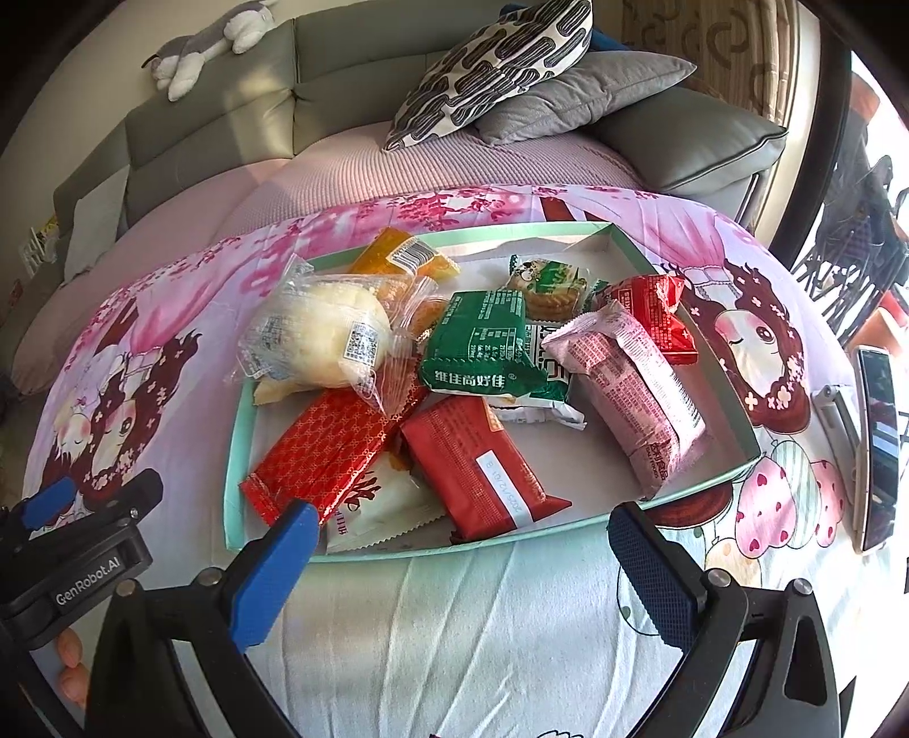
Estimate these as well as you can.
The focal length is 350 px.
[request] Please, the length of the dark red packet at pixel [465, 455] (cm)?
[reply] 6.5 cm
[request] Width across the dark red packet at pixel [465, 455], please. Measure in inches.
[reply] 1.5 in
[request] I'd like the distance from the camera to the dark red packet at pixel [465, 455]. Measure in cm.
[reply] 14.9 cm
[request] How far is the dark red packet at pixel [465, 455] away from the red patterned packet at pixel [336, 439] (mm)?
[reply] 67 mm
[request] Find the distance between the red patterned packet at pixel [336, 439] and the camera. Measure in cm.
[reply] 16.6 cm
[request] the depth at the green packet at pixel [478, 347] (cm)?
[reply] 14.7 cm
